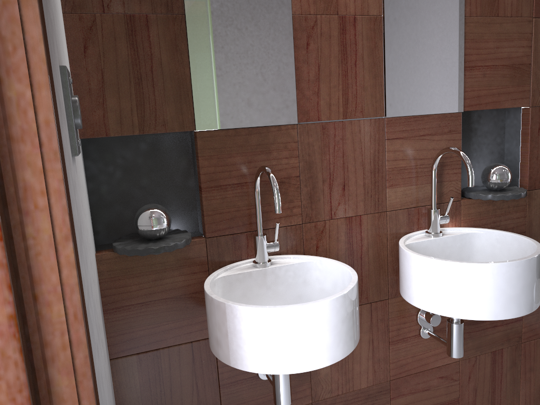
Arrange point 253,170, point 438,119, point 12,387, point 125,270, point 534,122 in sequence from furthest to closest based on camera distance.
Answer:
point 534,122 → point 438,119 → point 253,170 → point 125,270 → point 12,387

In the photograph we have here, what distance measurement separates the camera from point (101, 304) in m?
1.31

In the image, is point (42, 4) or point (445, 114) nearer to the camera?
point (42, 4)

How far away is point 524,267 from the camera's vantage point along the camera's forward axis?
1291 mm

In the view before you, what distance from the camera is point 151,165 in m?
1.43

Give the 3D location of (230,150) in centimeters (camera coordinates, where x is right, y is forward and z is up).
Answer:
(-12, 138, 16)

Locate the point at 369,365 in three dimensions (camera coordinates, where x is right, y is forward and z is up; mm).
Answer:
(358, 1676, -583)

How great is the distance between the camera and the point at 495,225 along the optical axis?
5.83 ft

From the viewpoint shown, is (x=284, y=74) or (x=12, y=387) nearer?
(x=12, y=387)

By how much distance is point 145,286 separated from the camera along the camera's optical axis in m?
1.36

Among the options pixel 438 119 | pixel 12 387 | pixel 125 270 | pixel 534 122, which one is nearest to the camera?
pixel 12 387

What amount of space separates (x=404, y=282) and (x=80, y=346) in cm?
106

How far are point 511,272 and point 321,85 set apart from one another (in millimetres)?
769

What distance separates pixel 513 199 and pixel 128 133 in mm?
1425

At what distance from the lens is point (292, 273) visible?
56.1 inches

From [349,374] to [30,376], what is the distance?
4.06 feet

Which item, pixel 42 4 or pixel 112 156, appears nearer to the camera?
pixel 42 4

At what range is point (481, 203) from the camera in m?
1.74

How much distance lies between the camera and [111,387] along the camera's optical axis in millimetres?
1239

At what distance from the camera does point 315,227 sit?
152 cm

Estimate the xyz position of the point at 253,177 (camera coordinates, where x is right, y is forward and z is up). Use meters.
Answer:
(-0.05, 1.42, 0.07)

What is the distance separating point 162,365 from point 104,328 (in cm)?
22

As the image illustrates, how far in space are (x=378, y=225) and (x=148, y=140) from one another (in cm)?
81
